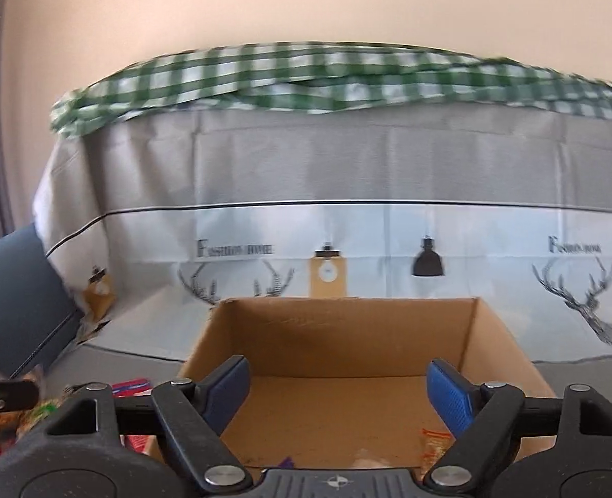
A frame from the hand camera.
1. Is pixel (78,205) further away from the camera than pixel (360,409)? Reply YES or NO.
YES
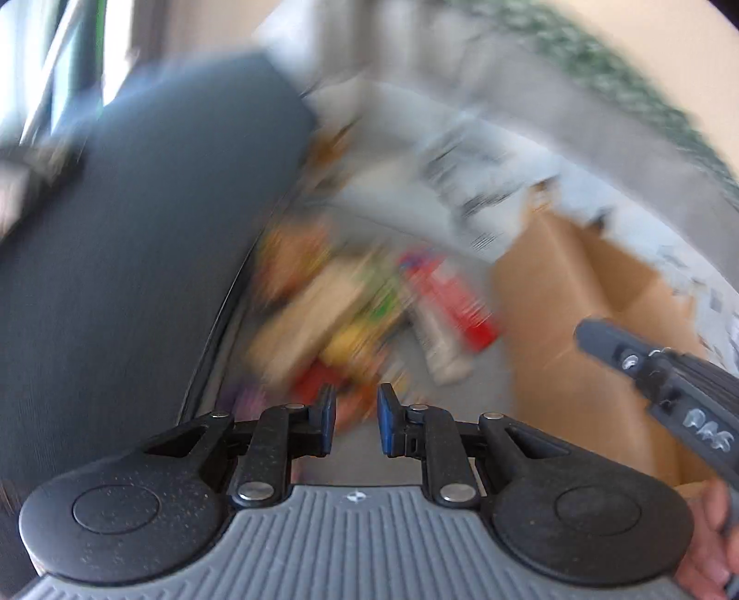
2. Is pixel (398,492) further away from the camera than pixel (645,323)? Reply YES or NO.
NO
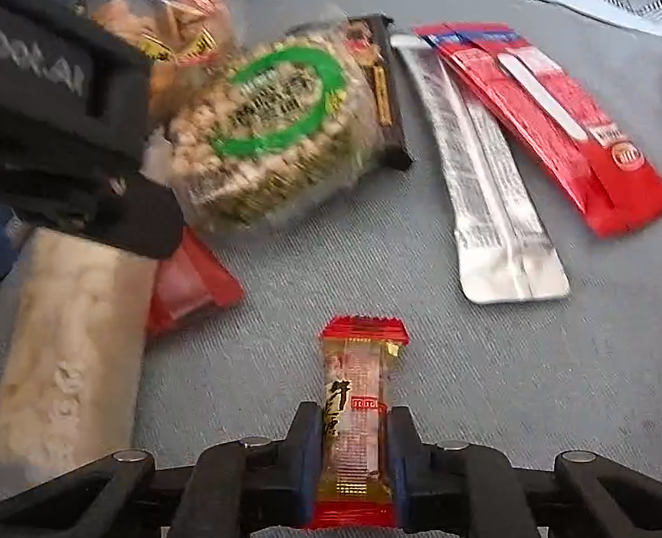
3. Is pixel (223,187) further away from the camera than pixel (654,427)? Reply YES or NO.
YES
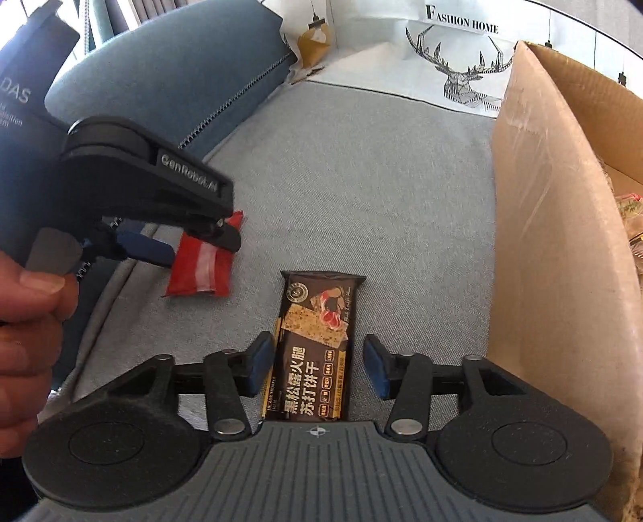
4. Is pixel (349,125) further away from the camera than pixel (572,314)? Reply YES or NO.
YES
